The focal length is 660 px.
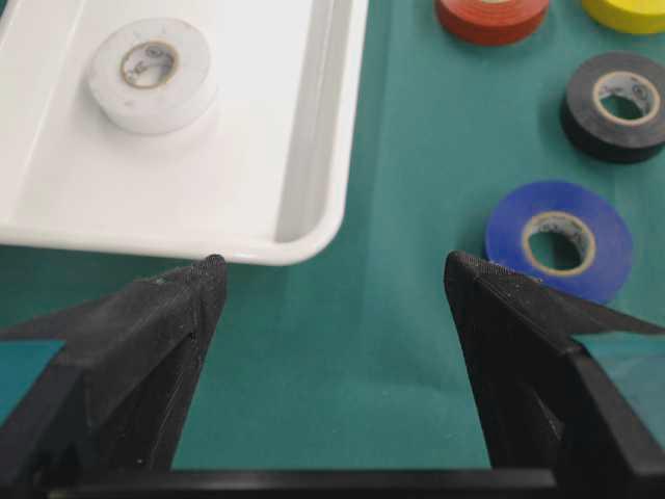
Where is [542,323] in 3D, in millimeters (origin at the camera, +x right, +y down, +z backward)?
(37, 13, -110)

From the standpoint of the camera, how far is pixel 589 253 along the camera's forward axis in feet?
1.103

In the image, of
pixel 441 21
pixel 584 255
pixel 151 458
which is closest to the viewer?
pixel 151 458

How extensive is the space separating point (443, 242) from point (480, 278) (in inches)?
8.98

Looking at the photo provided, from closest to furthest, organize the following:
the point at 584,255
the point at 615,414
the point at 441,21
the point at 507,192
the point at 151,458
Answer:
the point at 615,414 → the point at 151,458 → the point at 584,255 → the point at 507,192 → the point at 441,21

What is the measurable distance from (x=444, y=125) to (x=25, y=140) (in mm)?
255

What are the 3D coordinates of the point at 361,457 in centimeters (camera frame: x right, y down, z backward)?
(1.8, 10.4, -32.0)

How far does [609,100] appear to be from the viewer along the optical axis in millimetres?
392

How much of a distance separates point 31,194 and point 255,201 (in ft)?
0.443

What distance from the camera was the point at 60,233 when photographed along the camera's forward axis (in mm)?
335

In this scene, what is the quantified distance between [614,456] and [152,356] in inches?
2.91

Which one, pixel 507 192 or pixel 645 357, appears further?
pixel 507 192

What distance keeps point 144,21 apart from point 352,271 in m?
0.207

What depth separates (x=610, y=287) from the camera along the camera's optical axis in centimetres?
32.7

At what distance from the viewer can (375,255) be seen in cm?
36.4

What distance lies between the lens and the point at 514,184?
37.6 centimetres

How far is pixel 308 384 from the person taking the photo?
0.337m

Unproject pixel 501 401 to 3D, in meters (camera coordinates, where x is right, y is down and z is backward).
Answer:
(0.035, 0.031, -0.132)

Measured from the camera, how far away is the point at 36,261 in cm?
37.6

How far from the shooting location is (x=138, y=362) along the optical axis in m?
0.108

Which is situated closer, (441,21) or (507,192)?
(507,192)

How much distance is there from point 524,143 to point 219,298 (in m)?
0.275
